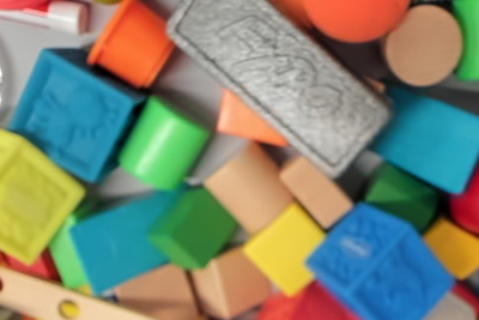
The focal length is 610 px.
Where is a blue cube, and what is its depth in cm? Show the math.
Pixel: (371, 261)
Edges: (336, 227), (428, 311)
Size in pixels = sqrt((428 - 336)^2 + (311 - 227)^2) = 125 px
Real size: about 7.4 cm
Distance from the camera = focal length * real size / size in pixels = 610 * 7.4 / 125 = 36.1 cm
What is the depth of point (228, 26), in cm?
32.8
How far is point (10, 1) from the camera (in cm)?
33.6
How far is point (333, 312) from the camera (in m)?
0.395
